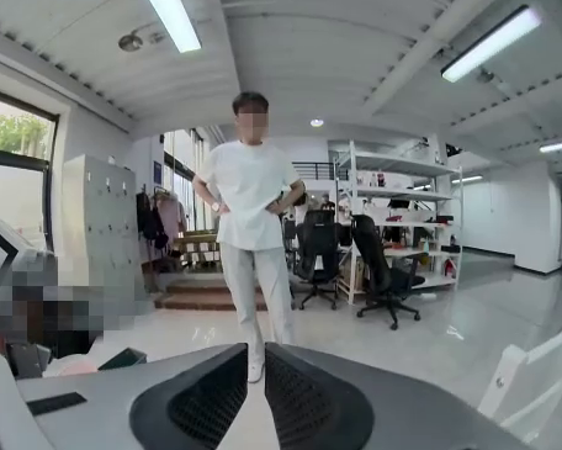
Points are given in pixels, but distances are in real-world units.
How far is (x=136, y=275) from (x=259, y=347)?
6.765 feet

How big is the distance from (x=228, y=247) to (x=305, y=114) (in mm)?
2575

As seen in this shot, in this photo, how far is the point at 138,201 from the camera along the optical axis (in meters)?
2.291

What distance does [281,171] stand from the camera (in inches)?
43.48

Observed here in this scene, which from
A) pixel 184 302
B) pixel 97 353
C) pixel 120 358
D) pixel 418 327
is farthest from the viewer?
pixel 184 302

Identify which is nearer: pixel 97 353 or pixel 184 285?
pixel 97 353

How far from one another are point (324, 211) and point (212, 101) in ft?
7.403

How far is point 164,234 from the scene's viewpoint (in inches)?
117.97

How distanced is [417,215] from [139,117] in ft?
14.802

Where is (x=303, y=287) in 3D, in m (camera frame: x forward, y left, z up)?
(2.497, -0.331, -0.869)

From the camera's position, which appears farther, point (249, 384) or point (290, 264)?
point (290, 264)

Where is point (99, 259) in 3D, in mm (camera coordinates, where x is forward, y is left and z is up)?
(1414, 1918, -301)

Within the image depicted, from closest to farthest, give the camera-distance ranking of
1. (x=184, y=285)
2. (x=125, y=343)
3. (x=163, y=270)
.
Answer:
1. (x=125, y=343)
2. (x=184, y=285)
3. (x=163, y=270)

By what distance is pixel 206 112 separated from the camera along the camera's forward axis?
8.168ft

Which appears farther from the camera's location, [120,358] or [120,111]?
[120,111]

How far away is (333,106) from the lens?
2692 mm

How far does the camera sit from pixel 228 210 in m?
1.016

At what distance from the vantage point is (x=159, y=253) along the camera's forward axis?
3109mm

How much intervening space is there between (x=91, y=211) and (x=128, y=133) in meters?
1.828

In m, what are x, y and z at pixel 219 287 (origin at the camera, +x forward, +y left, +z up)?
(2.335, 0.825, -0.848)

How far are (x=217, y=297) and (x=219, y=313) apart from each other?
287mm

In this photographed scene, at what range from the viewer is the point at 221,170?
1.022m

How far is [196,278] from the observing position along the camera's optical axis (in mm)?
2579
